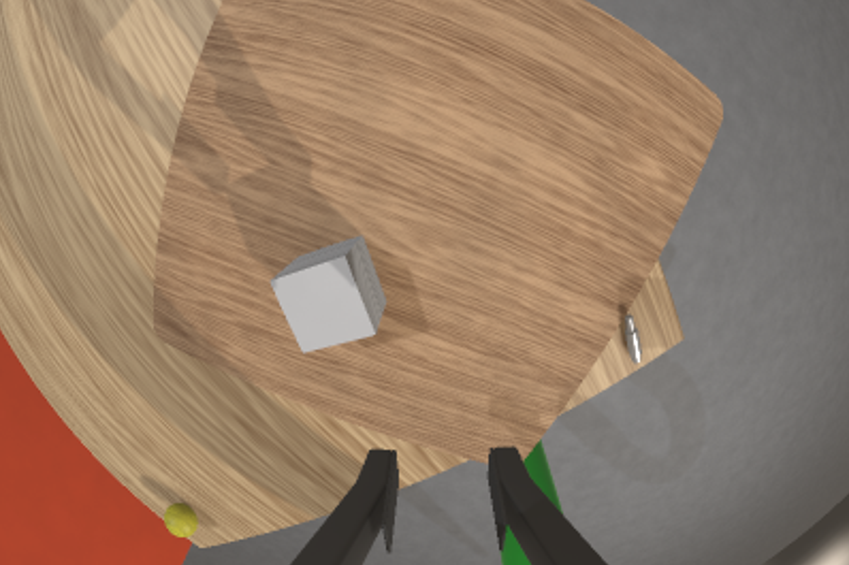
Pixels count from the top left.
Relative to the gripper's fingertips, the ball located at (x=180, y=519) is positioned 27.3 cm left, 19.6 cm down and 9.2 cm forward.
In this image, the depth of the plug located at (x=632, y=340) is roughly 21.1 cm.
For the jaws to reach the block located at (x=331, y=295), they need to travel 4.9 cm left, 5.4 cm up and 4.7 cm forward.
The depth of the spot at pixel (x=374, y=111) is 16.6 cm.
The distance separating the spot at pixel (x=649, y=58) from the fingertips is 22.6 cm.
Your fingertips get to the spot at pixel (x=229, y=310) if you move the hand 13.3 cm left, 3.3 cm up and 9.0 cm forward.
